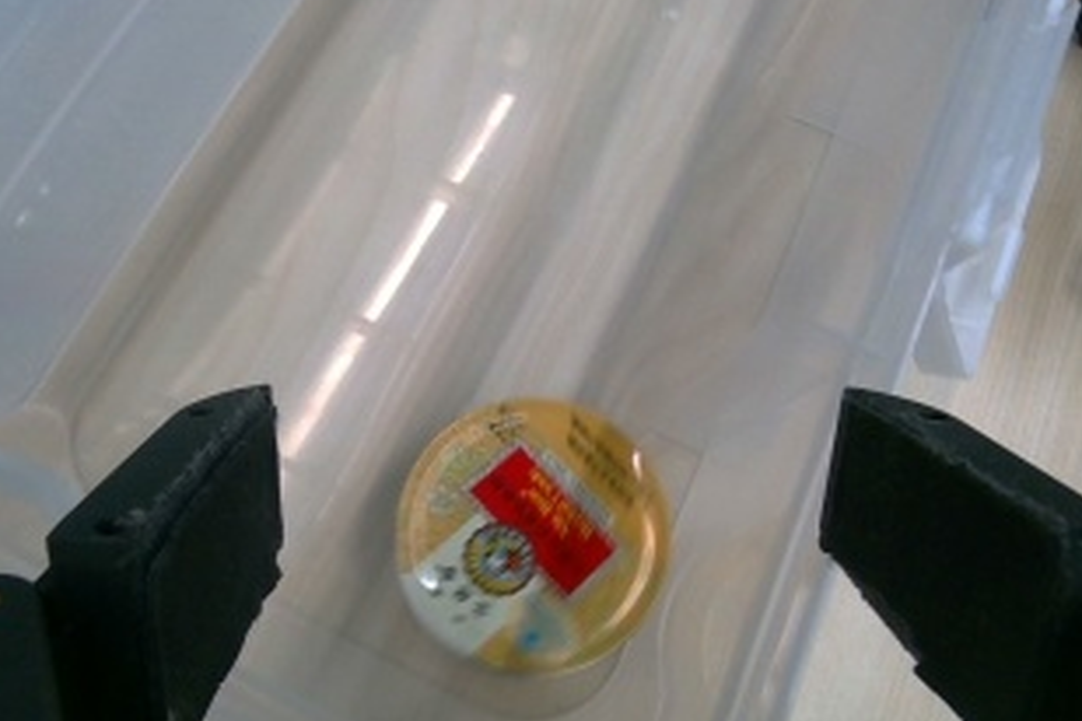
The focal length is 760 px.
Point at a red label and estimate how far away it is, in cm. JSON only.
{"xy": [533, 537], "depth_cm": 19.5}
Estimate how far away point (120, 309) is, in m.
0.239
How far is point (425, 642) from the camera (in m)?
0.213
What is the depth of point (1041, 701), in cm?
6.8
